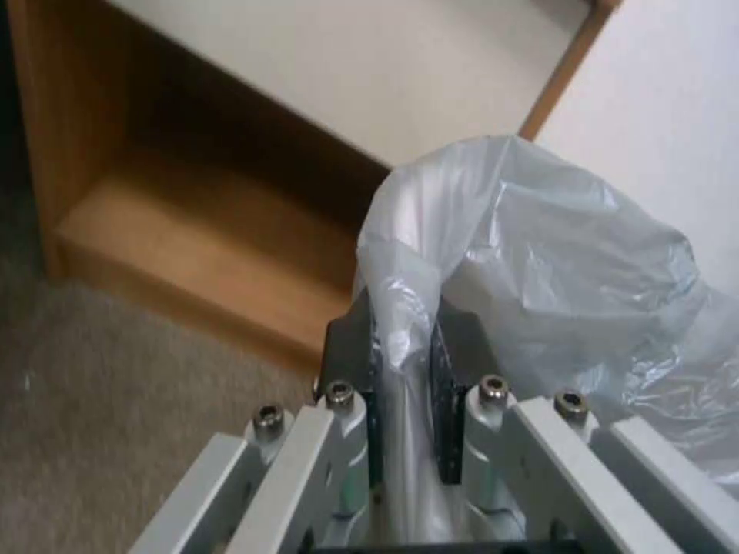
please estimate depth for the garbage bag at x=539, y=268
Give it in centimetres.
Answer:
It's roughly 16.6 cm from the lens.
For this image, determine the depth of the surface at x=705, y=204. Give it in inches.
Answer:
Around 27.5 in.
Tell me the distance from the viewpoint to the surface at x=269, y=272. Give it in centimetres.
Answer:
It's 50.2 cm away.
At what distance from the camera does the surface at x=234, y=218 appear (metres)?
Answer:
It's 0.522 m away.
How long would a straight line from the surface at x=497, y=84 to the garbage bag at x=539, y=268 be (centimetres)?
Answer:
About 16.4 cm apart.
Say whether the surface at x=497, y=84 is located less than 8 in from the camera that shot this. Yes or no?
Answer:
No.
